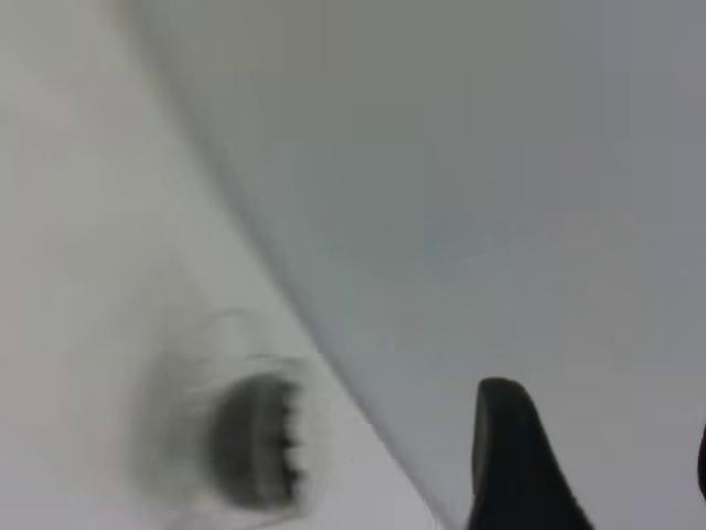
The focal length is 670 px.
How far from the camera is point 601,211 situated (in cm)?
52.9

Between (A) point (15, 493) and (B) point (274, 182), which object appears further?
(B) point (274, 182)

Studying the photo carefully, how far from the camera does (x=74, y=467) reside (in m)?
0.31

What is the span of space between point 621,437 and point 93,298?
573mm

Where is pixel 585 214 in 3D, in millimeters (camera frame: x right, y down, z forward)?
(176, -46, 532)

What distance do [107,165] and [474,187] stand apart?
28.0 cm

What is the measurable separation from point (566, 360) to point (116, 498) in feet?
1.44

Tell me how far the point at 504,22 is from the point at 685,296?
29.1cm

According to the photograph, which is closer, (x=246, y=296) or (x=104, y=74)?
(x=104, y=74)

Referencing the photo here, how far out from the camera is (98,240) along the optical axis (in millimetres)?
338

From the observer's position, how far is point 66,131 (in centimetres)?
32.4

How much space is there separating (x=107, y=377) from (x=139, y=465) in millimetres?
52

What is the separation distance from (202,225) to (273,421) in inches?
5.63

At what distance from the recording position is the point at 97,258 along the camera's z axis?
333mm

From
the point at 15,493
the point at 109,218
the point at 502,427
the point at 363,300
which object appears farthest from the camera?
the point at 363,300

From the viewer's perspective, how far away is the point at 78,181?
1.078ft

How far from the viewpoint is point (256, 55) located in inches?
18.69

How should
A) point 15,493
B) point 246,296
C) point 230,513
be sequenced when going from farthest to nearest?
point 246,296 > point 230,513 > point 15,493

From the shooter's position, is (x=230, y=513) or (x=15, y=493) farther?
(x=230, y=513)

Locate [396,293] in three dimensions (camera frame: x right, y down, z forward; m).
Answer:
(0.032, 0.018, 0.601)

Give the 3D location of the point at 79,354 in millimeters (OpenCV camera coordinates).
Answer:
(-130, 38, 315)

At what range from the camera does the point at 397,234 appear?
56.1 cm

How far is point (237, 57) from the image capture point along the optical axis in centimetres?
47.6
